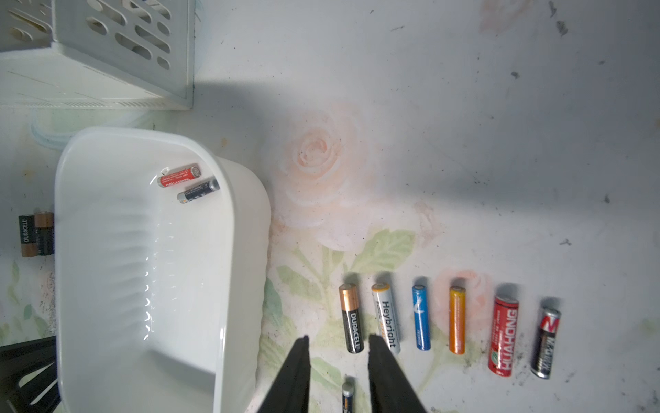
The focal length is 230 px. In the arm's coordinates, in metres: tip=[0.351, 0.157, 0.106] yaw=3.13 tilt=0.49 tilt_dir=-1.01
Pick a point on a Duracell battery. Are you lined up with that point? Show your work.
Duracell battery: at (349, 288)
Where the gripper would land: (365, 273)
Error right in the image ≈ -0.011 m
Error up in the image ≈ -0.009 m
Image right, in the arm's axes = (cos(yaw), sin(yaw)) = (cos(3.13), sin(3.13)) = (-1.000, 0.012)
Image up, in the arm's axes = (-sin(yaw), cos(yaw)) = (-0.012, -1.000)
Move = error right × image right + error up × image up = -0.011 × (-1.000, 0.012) + (-0.009) × (-0.012, -1.000) = (0.011, 0.009) m
Target = tip + move = (0.351, 0.157) + (0.011, 0.009) = (0.362, 0.166) m
Length of the move = √(0.011² + 0.009²) = 0.014 m
Lined up (within 0.02 m)? 0.014 < 0.02, so yes
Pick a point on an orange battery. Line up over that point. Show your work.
Orange battery: at (457, 293)
Where the gripper would land: (365, 273)
Error right in the image ≈ 0.064 m
Error up in the image ≈ -0.004 m
Image right, in the arm's axes = (cos(yaw), sin(yaw)) = (cos(3.13), sin(3.13)) = (-1.000, 0.012)
Image up, in the arm's axes = (-sin(yaw), cos(yaw)) = (-0.012, -1.000)
Move = error right × image right + error up × image up = 0.064 × (-1.000, 0.012) + (-0.004) × (-0.012, -1.000) = (-0.064, 0.005) m
Target = tip + move = (0.351, 0.157) + (-0.064, 0.005) = (0.287, 0.162) m
Length of the move = √((-0.064)² + 0.005²) = 0.064 m
Lined up before moving (within 0.02 m)? 0.064 ≥ 0.02, so no
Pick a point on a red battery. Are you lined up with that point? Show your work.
Red battery: at (191, 172)
Where the gripper would land: (365, 273)
Error right in the image ≈ -0.160 m
Error up in the image ≈ 0.076 m
Image right, in the arm's axes = (cos(yaw), sin(yaw)) = (cos(3.13), sin(3.13)) = (-1.000, 0.012)
Image up, in the arm's axes = (-sin(yaw), cos(yaw)) = (-0.012, -1.000)
Move = error right × image right + error up × image up = -0.160 × (-1.000, 0.012) + 0.076 × (-0.012, -1.000) = (0.159, -0.078) m
Target = tip + move = (0.351, 0.157) + (0.159, -0.078) = (0.510, 0.079) m
Length of the move = √(0.159² + (-0.078)²) = 0.177 m
Lined up (within 0.02 m)? 0.177 ≥ 0.02, so no
